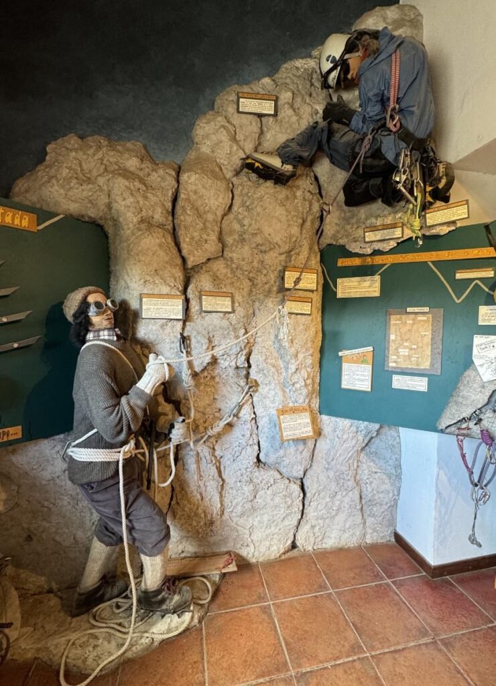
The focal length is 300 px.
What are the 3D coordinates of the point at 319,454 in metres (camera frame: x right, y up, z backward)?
(0.51, -0.80, -2.19)

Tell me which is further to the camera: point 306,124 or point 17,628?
point 306,124

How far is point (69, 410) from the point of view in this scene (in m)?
1.74

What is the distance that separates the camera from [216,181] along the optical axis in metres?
1.94

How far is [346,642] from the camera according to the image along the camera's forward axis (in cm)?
156

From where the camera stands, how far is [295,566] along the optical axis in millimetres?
2088

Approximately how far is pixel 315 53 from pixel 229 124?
781 mm

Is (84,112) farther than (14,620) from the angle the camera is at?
Yes

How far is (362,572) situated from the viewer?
79.9 inches

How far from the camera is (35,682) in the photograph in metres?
1.37

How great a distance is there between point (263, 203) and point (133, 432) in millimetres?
1563

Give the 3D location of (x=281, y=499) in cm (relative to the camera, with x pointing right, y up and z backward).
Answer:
(24, -110, -215)

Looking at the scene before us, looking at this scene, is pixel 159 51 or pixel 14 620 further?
pixel 159 51

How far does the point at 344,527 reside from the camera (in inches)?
88.8

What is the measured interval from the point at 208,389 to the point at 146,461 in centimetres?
58

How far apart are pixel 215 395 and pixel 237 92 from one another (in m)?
2.02

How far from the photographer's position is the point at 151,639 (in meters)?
1.55

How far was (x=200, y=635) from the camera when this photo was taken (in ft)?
5.26

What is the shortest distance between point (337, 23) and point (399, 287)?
1894mm

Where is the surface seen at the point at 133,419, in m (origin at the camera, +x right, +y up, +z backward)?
(-0.54, -0.36, -1.45)

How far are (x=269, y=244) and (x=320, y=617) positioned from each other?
221 centimetres
